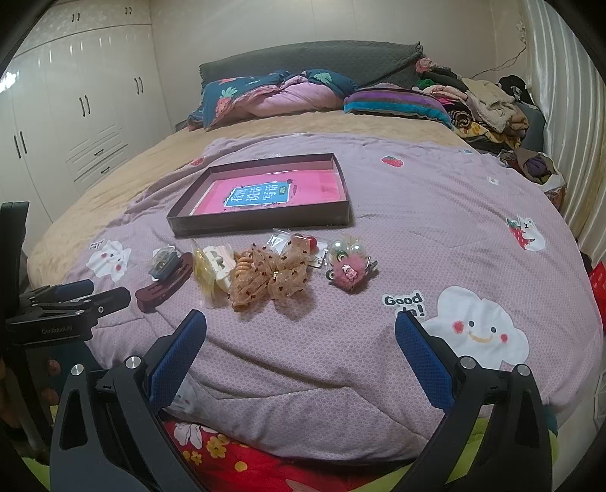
Depth to point [214, 118], please.
(A) 5.9 ft
(B) 4.1 ft
(C) 8.5 ft
=> B
Find which of point [264, 53] and point [208, 143] lies farther from the camera.
(A) point [208, 143]
(B) point [264, 53]
=> B
Point [132, 112] is how far from the camera?
(A) 25.4 ft
(B) 5.7 ft
(C) 2.7 ft
(D) 12.0 ft
=> B
Which has the larger distance to the camera, point [327, 73] or point [334, 65]?
(A) point [334, 65]
(B) point [327, 73]
=> A
Need depth of point [116, 174] from the camera.
(A) 1.5 ft
(B) 3.1 ft
=> B
Based on this photo, what's the distance between point [334, 65] and point [208, 143]?
(A) 1.5 ft
(B) 4.8 ft
(C) 2.3 ft
(D) 3.3 ft
=> B
